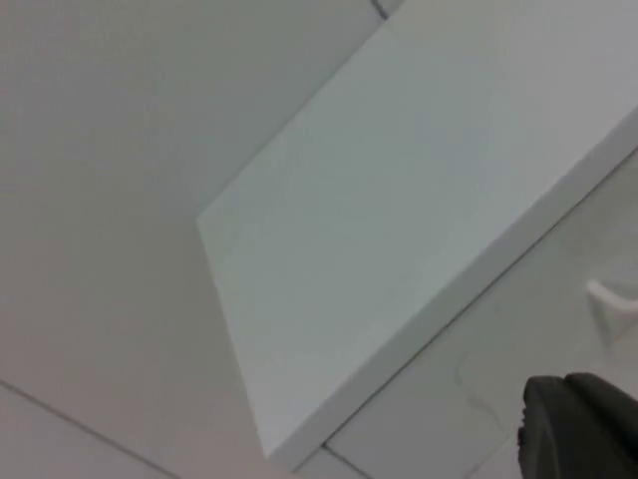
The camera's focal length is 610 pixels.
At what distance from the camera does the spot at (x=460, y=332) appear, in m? 0.249 m.
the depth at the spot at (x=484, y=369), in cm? 26.2 cm.
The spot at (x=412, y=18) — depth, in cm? 42.9 cm.
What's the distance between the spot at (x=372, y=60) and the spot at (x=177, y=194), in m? 0.172 m.
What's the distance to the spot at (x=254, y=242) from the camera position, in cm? 37.7 cm.
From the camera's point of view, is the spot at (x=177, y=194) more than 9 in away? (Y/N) Y.
